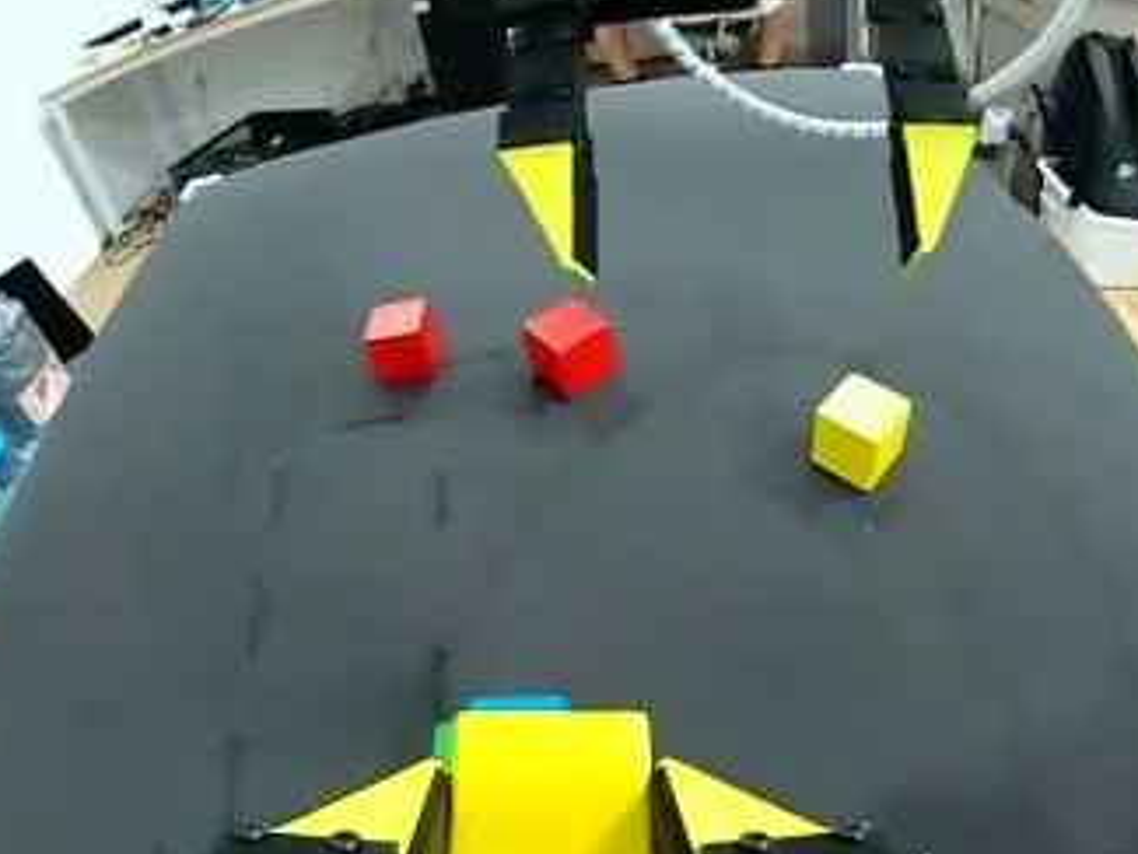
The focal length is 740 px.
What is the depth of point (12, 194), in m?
1.909
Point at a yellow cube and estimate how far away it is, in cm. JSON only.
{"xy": [551, 789], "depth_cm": 10.2}
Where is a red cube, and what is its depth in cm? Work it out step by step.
Location: (572, 337)
Edge pixels: (556, 309), (590, 390)
Span in pixels = √((590 − 556)² + (390 − 309)²) = 88 px
Actual span ≈ 4.1 cm
Depth = focal length × actual span ÷ span in pixels = 740 × 4.1 ÷ 88 = 34.5 cm
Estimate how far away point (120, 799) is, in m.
0.250
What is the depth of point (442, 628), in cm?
28.1
